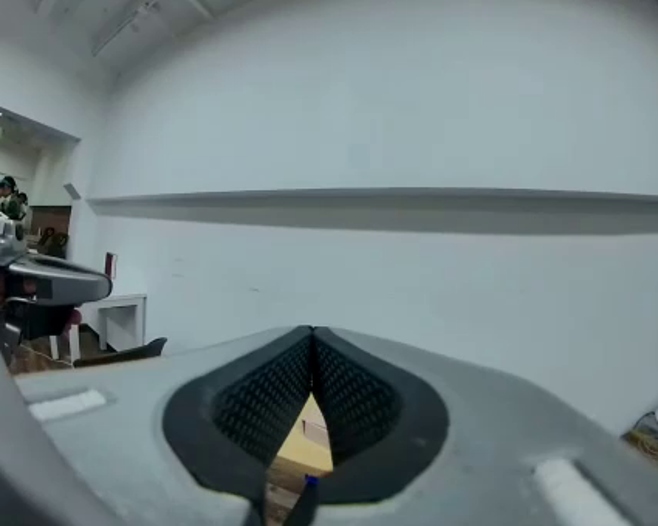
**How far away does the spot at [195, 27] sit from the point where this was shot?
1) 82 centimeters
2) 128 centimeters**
2

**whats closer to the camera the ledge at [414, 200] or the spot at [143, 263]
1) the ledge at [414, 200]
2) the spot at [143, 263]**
1

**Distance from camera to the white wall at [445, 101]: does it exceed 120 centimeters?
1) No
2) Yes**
1

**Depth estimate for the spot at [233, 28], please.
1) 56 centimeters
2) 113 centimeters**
2

